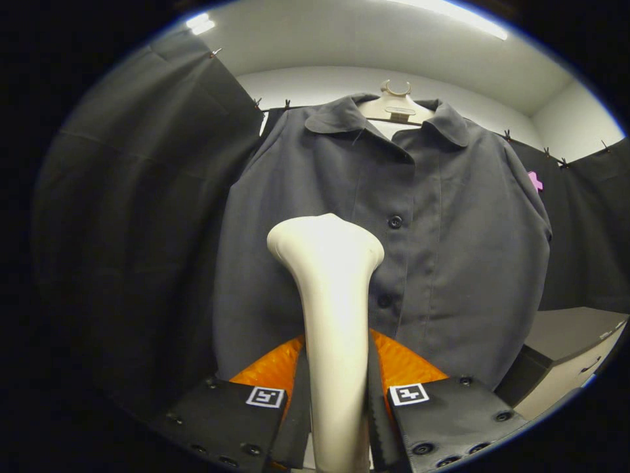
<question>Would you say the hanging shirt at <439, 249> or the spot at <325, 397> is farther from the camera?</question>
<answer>hanging shirt at <439, 249></answer>
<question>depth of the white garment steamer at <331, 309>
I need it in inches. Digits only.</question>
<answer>4.6</answer>
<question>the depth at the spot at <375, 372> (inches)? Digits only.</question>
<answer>3.2</answer>
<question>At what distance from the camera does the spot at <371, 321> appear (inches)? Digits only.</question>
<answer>8.2</answer>
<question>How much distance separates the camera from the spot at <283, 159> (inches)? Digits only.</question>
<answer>10.8</answer>
